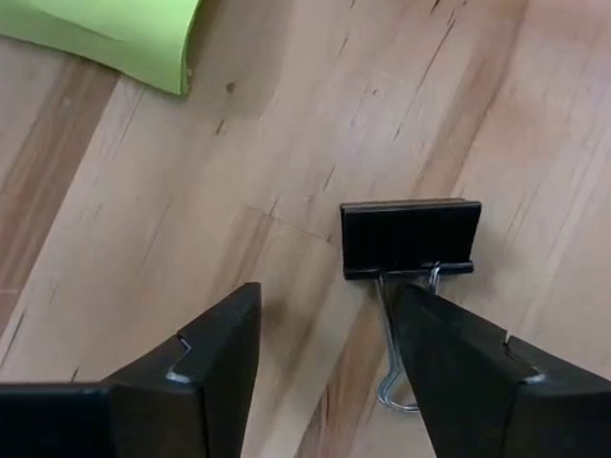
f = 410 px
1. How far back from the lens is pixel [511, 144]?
11.0 cm or so.
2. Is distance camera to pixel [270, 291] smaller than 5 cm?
no
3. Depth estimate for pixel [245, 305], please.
8.8 cm, roughly.
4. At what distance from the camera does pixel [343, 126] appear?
Approximately 11.2 cm.
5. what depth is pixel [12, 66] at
The camera is 11.5 cm from pixel [12, 66].
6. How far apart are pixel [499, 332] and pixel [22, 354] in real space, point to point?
It comes to 12.0 cm.
